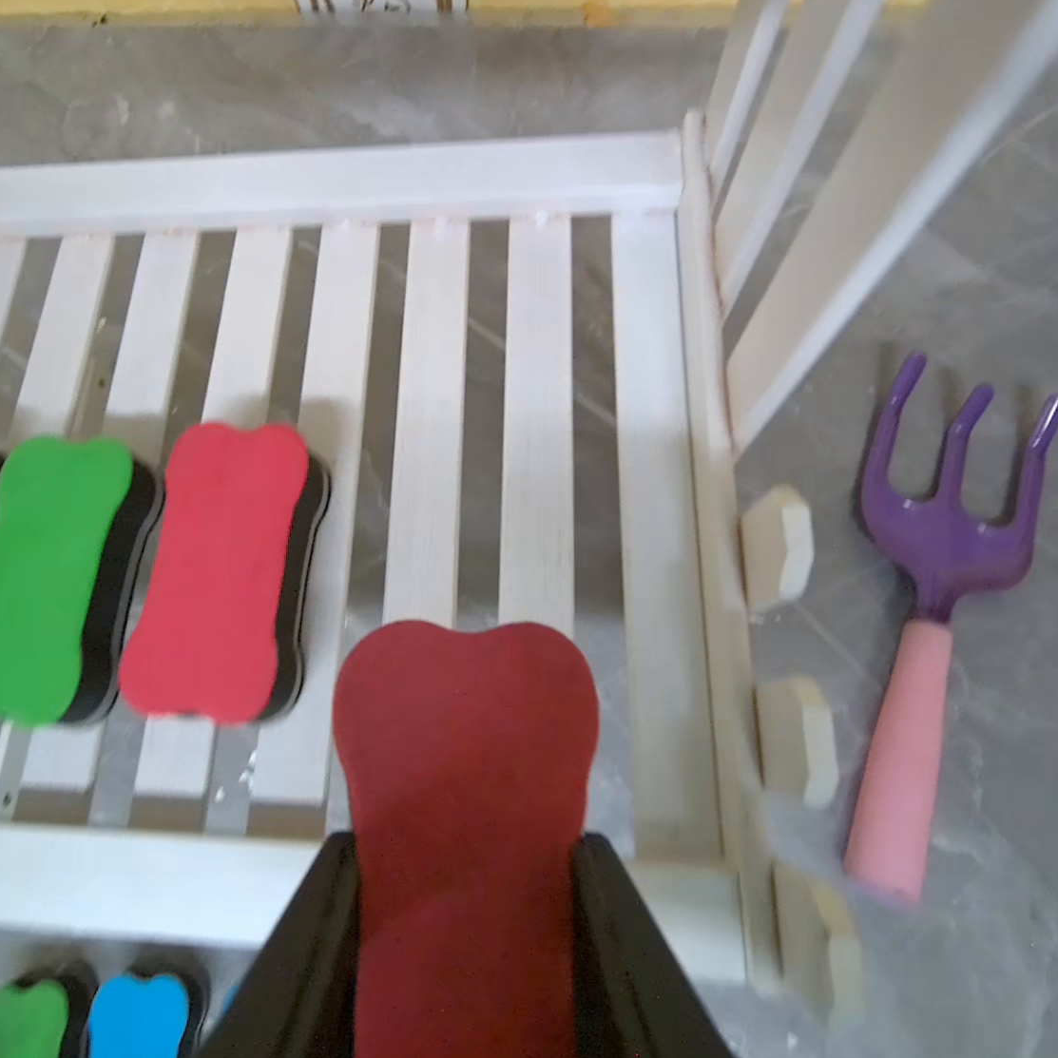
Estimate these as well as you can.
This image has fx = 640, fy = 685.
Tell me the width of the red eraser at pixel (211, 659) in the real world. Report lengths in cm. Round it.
For the red eraser at pixel (211, 659), the width is 4 cm.
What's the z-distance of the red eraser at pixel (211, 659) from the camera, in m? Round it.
Along the camera's viewing axis, the red eraser at pixel (211, 659) is 0.15 m out.
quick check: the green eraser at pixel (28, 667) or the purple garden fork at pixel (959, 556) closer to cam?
For the green eraser at pixel (28, 667) versus the purple garden fork at pixel (959, 556), closer to the camera is the green eraser.
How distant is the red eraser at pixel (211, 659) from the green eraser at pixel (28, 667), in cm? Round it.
The distance of the green eraser at pixel (28, 667) from the red eraser at pixel (211, 659) is about 5 cm.
